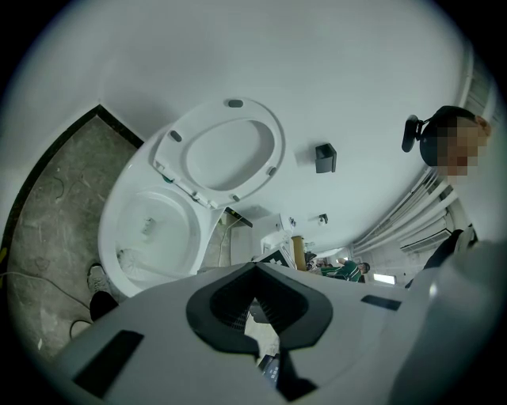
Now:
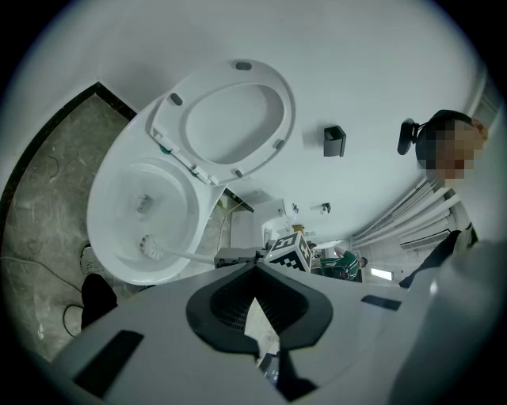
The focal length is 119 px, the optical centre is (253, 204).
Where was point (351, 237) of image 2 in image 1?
[351, 244]
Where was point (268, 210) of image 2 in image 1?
[266, 225]
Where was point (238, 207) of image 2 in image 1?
[237, 222]
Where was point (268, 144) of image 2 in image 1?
[262, 171]
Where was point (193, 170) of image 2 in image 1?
[194, 196]
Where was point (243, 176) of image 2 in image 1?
[240, 200]
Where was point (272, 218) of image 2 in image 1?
[270, 233]
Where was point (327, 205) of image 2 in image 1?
[324, 216]
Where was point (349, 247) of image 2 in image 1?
[351, 253]
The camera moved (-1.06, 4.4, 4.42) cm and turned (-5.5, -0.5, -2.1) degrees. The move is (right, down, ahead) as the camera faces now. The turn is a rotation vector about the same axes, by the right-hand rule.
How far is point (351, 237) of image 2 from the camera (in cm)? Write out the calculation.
Match in image 1: (351, 244)
Lens distortion: too large to triangulate
Estimated depth ≈ 359.4 cm
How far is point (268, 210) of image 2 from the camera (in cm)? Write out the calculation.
Match in image 1: (266, 225)
Lens distortion: small
Corrected for the turn = (266, 225) rotated by (5.5, 0.5, 2.1) degrees = (266, 214)
Parallax in y = 214 - 210 = 4 px, too small to triangulate
Estimated depth ≈ 111.2 cm
